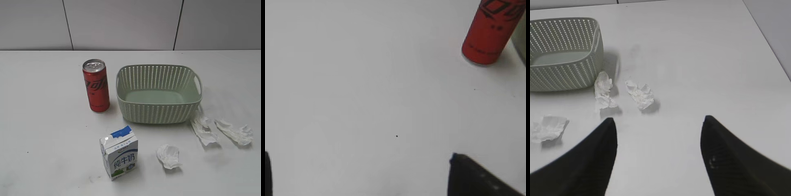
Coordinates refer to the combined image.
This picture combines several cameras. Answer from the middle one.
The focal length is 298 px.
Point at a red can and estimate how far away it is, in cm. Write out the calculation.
Position in the image: (496, 13)
Opposite edges: (481, 1), (518, 22)
Size in pixels = sqrt((518 - 481)^2 + (22 - 1)^2) = 43 px
Real size: about 5.8 cm
Depth = focal length * real size / size in pixels = 298 * 5.8 / 43 = 40.2 cm
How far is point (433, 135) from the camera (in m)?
0.382
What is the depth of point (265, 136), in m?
0.380
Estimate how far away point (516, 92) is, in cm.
42.2
